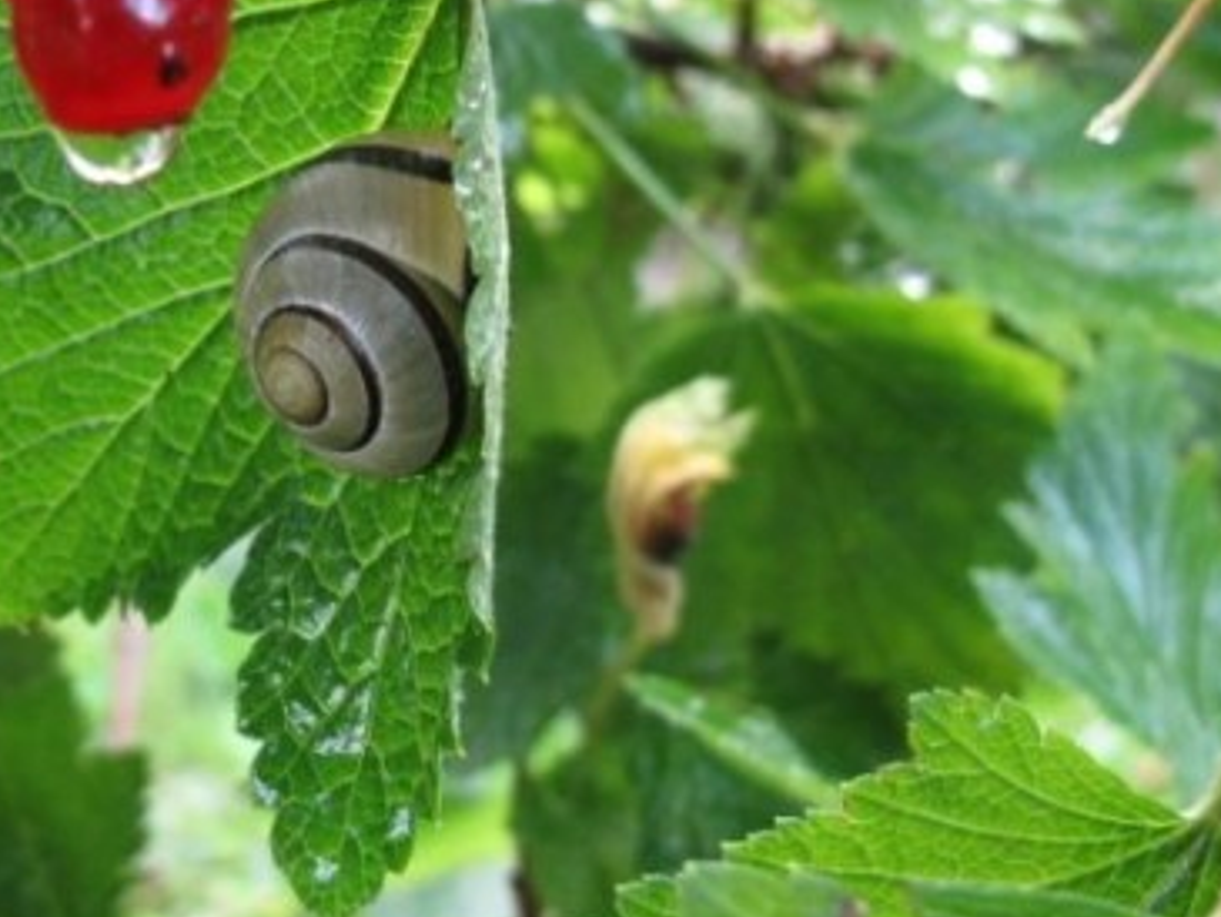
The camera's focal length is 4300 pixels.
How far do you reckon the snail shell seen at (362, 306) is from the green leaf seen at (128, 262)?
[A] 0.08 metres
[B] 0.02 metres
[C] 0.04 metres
[B]
